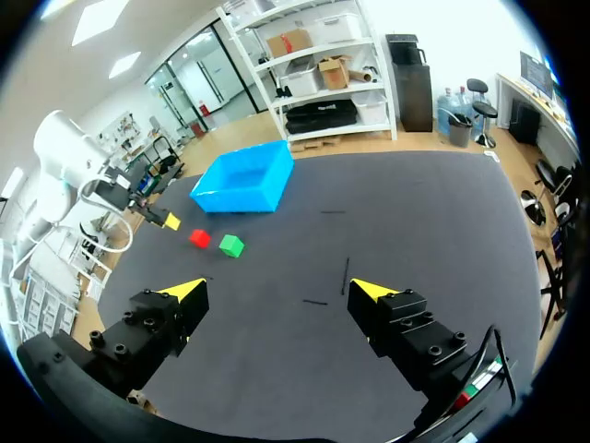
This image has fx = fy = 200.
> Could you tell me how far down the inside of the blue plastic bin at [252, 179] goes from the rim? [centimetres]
~7.2 cm
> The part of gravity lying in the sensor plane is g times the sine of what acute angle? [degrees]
~43°
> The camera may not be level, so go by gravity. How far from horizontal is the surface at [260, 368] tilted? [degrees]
~0°
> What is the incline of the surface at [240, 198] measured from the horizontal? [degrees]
~89°
